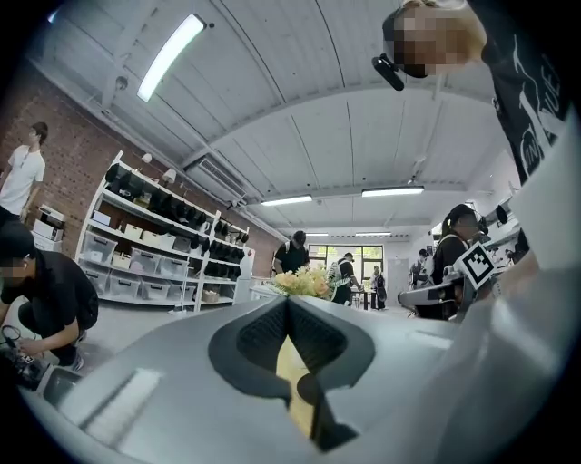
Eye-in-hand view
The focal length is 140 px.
**Question:** How far is the spot at (293, 227) from where the picture was taken? (Unit: meters)
**Answer:** 5.54

**Question:** What's the depth of the spot at (401, 235) in this frame? (Unit: meters)
**Answer:** 5.13

**Question:** How far into the scene is the spot at (220, 275), counting from the camera? (Unit: meters)
**Answer:** 2.77

**Question:** Please give distance of the spot at (329, 215) from the spot at (293, 227). (Unit: meters)
**Answer:** 1.65

**Question:** Give me the range from the camera to the spot at (361, 218). (Unit: meters)
**Answer:** 4.36

